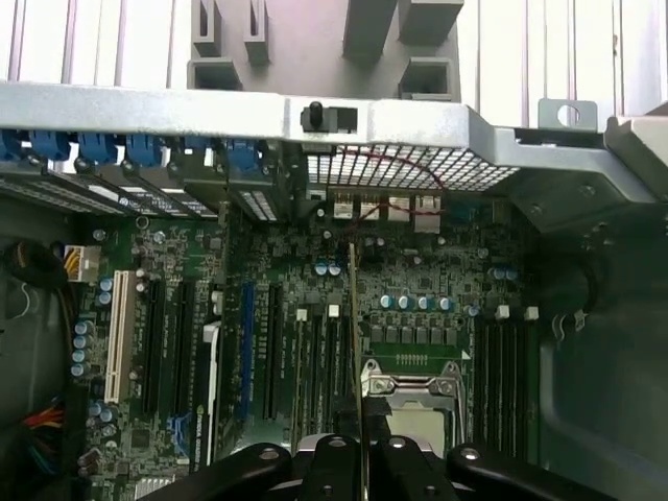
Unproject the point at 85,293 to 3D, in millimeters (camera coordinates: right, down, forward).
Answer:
(-170, 26, 281)

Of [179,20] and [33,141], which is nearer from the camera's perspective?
[33,141]

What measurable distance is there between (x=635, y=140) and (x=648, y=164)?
1.1 centimetres

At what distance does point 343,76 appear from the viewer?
1.033ft

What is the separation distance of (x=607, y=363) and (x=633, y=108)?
0.225m

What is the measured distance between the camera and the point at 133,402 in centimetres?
27.8

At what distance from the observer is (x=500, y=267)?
289 millimetres

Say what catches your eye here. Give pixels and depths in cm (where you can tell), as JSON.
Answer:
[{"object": "stick", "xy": [355, 323]}, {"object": "socket", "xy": [412, 408], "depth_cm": 27.8}]

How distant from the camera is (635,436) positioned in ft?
0.674

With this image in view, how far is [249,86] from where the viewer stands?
312 mm

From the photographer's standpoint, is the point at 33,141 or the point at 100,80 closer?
the point at 33,141

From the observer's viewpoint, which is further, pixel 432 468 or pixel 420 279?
pixel 420 279

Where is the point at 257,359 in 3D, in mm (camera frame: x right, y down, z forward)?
(-51, 71, 284)

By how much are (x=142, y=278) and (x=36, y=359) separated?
0.254 ft

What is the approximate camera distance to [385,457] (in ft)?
0.343

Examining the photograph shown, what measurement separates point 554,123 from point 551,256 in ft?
0.464

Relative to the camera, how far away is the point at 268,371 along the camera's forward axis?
279 mm

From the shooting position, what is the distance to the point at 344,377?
279 millimetres
